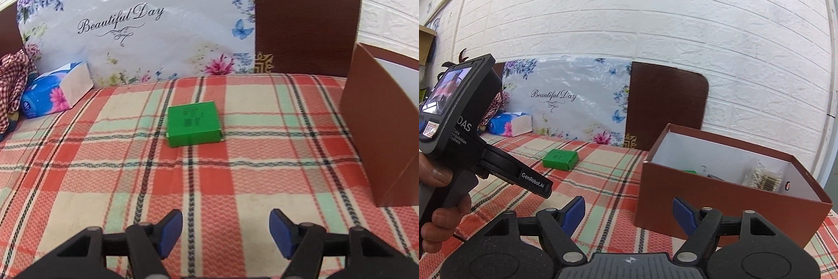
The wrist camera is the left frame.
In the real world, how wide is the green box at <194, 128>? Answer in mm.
Something like 62 mm.
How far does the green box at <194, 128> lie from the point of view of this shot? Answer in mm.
Around 256 mm.
